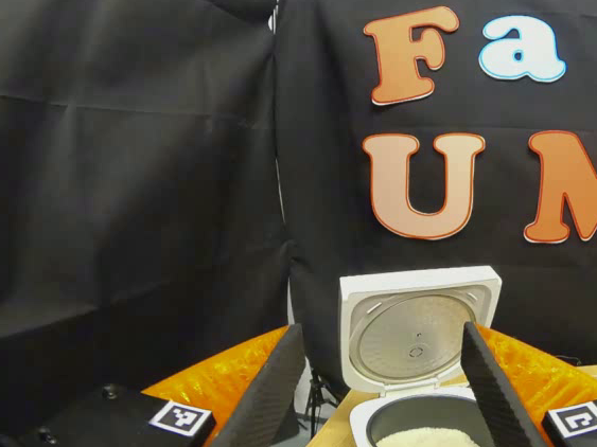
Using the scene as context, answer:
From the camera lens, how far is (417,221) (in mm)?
814

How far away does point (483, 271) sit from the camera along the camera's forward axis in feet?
1.367

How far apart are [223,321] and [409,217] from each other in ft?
1.838

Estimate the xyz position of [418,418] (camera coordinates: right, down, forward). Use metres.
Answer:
(0.175, 0.392, 0.469)

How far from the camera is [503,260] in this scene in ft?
2.289

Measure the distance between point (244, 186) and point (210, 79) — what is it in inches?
12.95

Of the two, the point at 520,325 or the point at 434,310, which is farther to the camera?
the point at 520,325

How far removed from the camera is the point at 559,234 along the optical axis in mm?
607

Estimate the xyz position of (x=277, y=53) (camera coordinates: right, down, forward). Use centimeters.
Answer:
(-9.8, -61.7, 97.8)

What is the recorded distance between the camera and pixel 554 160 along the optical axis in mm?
582

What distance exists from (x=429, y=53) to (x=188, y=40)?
0.621 metres

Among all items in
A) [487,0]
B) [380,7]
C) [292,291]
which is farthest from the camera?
[292,291]

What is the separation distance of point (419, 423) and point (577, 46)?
3.253 ft

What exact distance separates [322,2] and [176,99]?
625 millimetres

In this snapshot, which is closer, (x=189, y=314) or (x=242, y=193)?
(x=189, y=314)

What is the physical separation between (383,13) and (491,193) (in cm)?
65.9

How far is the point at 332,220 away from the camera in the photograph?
991mm

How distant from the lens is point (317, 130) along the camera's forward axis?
3.162 feet

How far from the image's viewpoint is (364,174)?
0.924 metres

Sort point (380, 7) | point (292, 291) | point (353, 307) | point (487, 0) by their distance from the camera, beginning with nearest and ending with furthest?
point (353, 307)
point (487, 0)
point (380, 7)
point (292, 291)

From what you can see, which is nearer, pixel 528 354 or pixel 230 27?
pixel 528 354

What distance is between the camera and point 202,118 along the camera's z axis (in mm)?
748

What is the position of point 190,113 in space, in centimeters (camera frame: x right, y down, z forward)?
(-25.8, -26.9, 71.0)
